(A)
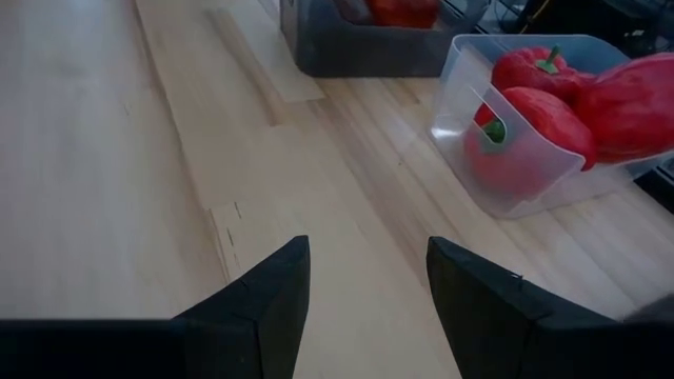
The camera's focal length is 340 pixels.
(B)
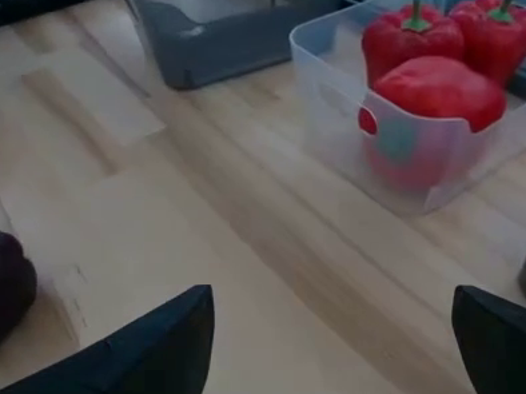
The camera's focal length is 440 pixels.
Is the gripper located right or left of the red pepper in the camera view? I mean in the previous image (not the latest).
left
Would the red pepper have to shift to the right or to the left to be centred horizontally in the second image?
left
